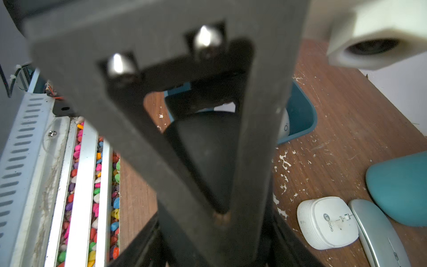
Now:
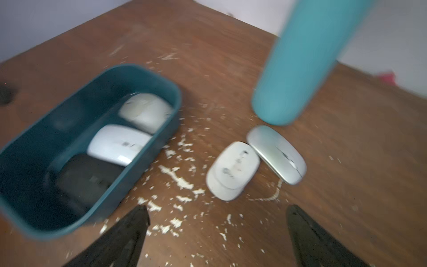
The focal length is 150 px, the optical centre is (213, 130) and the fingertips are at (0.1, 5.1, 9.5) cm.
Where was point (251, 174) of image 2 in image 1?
[349, 242]
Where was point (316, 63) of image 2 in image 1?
out of view
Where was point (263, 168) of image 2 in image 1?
[356, 246]
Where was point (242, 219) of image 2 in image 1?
out of view
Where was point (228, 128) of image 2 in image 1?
[329, 177]
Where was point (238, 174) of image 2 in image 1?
[338, 232]
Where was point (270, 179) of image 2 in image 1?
[359, 263]
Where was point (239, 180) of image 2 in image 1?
[336, 238]
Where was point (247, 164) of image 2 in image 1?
[348, 230]
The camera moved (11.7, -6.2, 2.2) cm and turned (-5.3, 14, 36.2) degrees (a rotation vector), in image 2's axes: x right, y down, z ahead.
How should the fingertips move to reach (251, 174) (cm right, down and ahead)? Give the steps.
Match in image 1: (349, 242)
Lens distortion: small
Without the rotation = (349, 242) rotated by (5.3, -14, -36.2) degrees = (317, 136)
Shift in x = 317 − 251 = 66 px
Pixels from centre = 317 − 213 = 104 px
Depth = (focal length × move right − pixels from centre × move ahead) / shift = (150 × 11.7 − 104 × 2.2) / 66 = (1755 − 228.8) / 66 = 1526.2 / 66 = 23.1 cm
Right of the camera ≈ 5.8 cm
Down from the camera ≈ 6.4 cm
From the fingertips = (right, down, depth) − fingertips = (5.8, 6.4, 23.1) − (0.1, 5.1, 9.5) = (5.7, 1.3, 13.6) cm
Is that point where the fingertips would close? no
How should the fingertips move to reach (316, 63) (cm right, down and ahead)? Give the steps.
Match in image 1: out of view, so can't triangulate
Depth by eye ≈ 19.5 cm
Right of the camera ≈ 13.4 cm
Down from the camera ≈ -8.2 cm
From the fingertips = (right, down, depth) − fingertips = (13.4, -8.2, 19.5) − (0.1, 5.1, 9.5) = (13.3, -13.3, 10.0) cm
Is that point where the fingertips would close? no
